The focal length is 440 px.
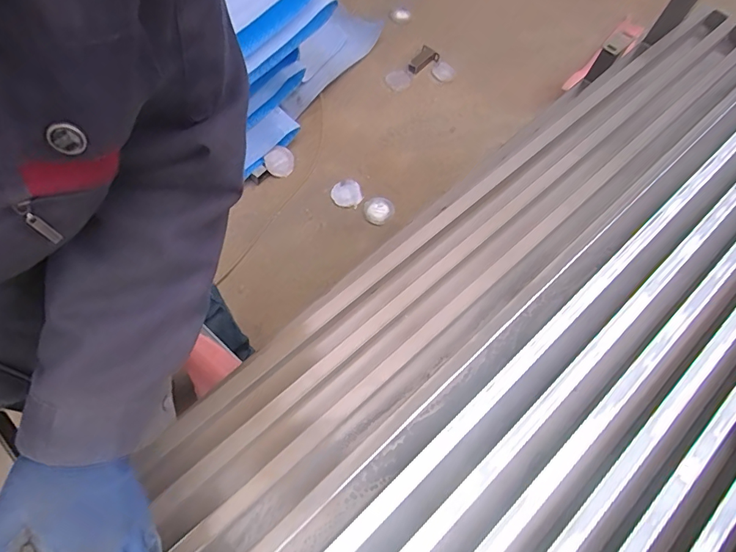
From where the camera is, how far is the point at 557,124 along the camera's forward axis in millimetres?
710

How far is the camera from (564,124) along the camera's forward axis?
2.320 ft

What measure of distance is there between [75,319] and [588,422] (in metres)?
0.515

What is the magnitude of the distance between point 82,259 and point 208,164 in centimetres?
11.6

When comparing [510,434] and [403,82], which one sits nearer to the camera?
[510,434]

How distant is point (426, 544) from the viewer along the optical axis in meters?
0.467

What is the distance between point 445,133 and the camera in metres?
1.700

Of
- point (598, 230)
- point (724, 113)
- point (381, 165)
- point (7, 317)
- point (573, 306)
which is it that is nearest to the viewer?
point (7, 317)

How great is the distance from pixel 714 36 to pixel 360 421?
3.051 ft

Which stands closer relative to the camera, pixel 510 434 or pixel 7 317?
pixel 7 317

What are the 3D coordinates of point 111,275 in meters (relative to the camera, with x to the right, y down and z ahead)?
(-0.188, -0.001, 0.320)

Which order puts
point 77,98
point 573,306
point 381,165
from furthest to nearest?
point 381,165 > point 573,306 > point 77,98

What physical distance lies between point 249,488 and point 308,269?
0.972m

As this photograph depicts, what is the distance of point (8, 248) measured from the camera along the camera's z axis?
0.746 ft

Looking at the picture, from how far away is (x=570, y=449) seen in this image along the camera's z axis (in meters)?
0.492

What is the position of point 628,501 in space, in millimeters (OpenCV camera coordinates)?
(285, 247, 478)

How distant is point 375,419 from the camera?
20.57 inches

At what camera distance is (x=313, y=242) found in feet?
4.863

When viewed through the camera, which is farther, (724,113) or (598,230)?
(724,113)

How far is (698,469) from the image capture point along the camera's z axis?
49.4cm

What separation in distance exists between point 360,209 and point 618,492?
121.0 cm

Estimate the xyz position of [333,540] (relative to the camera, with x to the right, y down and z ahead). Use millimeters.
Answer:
(-37, 284, 469)

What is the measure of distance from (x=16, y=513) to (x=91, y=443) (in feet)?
0.191
